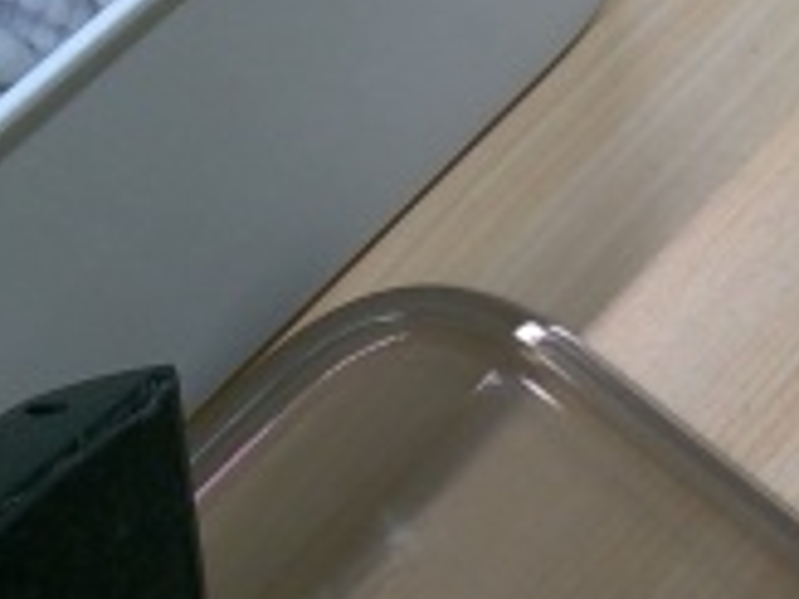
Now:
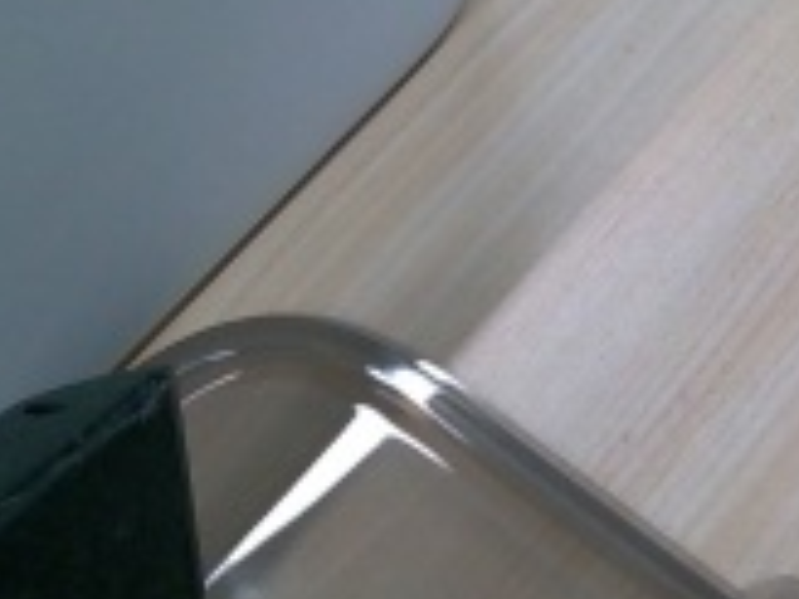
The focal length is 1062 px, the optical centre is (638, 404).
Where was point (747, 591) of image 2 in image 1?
out of view
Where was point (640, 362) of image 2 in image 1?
[761, 340]
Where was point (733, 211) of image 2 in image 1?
out of view
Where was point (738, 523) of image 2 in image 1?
out of view
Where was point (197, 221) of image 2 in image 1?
[363, 197]
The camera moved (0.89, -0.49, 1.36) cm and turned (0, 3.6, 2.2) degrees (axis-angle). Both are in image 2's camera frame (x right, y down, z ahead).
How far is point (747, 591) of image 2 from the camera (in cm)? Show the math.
Match in image 1: out of view, so can't triangulate
Estimated depth ~ 15.5 cm
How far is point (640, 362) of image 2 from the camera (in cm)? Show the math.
Match in image 1: (761, 340)
Lens distortion: small
Without the rotation = (761, 340) rotated by (0, -3.6, -2.2) degrees = (691, 337)
Parallax in x = 691 - 640 = 51 px
Pixels from centre = 691 - 638 = 53 px
Depth = (focal length * move right - pixels from centre * move ahead) / parallax = (1062 * 0.89 - 53 * 1.36) / 51 = (945.18 - 72.08) / 51 = 873.1 / 51 = 17.1 cm
